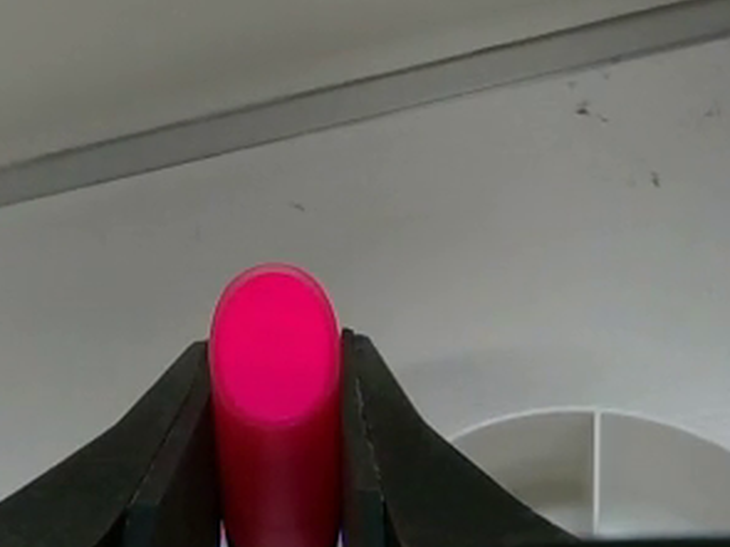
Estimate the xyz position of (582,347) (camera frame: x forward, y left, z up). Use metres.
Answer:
(0.376, -0.082, -0.028)

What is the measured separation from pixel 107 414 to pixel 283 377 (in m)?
0.294

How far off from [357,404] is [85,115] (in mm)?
368

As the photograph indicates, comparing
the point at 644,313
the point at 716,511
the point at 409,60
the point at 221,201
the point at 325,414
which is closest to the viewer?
the point at 325,414

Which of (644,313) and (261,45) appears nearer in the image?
(644,313)

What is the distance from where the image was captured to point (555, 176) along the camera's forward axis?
41.2cm

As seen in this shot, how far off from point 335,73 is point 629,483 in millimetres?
257

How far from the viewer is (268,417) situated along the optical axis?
11.0 centimetres

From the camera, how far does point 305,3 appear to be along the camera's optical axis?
41.0 centimetres

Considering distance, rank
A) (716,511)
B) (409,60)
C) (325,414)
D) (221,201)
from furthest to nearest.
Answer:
1. (409,60)
2. (221,201)
3. (716,511)
4. (325,414)

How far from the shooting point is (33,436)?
0.388 m

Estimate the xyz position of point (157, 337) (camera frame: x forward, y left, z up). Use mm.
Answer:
(401, 86, -26)

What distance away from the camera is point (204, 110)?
1.502 ft

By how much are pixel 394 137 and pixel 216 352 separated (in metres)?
0.324

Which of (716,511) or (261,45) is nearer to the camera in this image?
(716,511)

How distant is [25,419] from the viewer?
0.391 meters

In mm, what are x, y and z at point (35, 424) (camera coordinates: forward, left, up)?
(390, 133, -61)

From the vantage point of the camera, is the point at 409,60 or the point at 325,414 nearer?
the point at 325,414

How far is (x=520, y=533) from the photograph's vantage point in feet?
0.254

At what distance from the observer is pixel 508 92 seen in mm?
435

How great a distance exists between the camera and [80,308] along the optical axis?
0.412 metres

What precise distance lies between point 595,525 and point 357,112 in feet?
0.791

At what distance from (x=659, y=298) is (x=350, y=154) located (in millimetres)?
143
